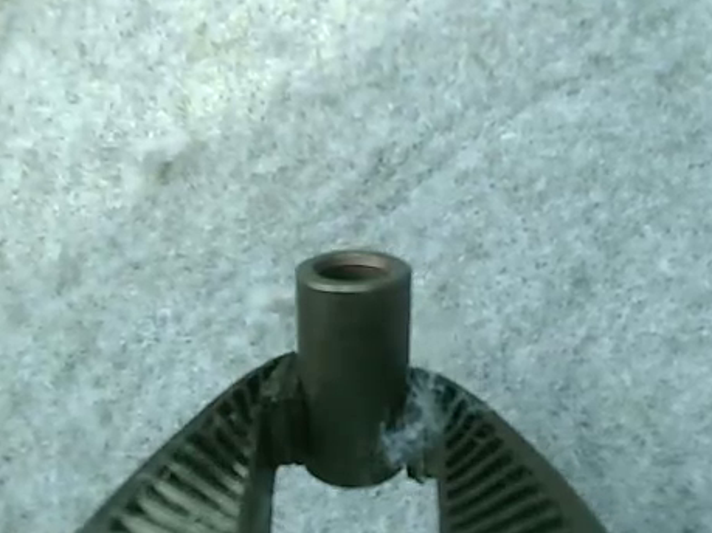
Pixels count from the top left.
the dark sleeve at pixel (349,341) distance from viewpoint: 10.5 centimetres
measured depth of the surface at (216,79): 17.7 centimetres
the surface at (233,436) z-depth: 10.3 centimetres
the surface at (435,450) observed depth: 10.8 centimetres
